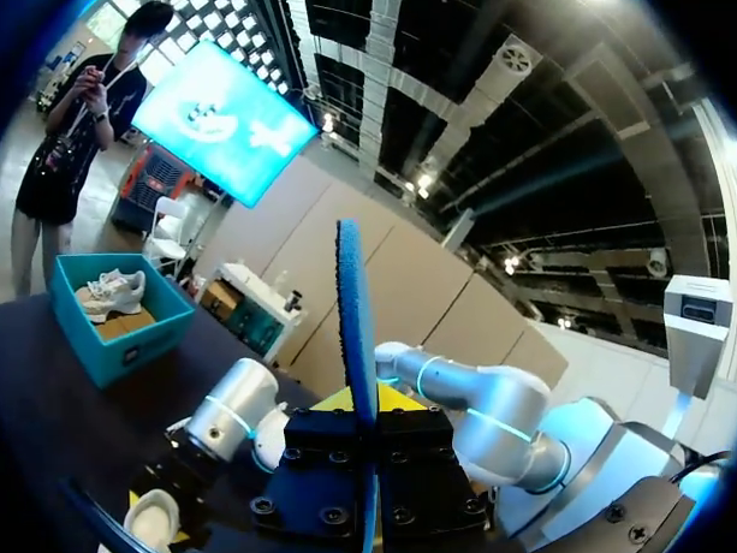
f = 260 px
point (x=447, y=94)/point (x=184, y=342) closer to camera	Point (x=184, y=342).
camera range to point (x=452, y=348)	2.1 metres.
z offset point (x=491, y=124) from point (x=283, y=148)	2.7 metres.
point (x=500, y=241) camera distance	6.4 metres.
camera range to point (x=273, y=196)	2.3 metres.
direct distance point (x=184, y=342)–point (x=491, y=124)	5.5 metres.
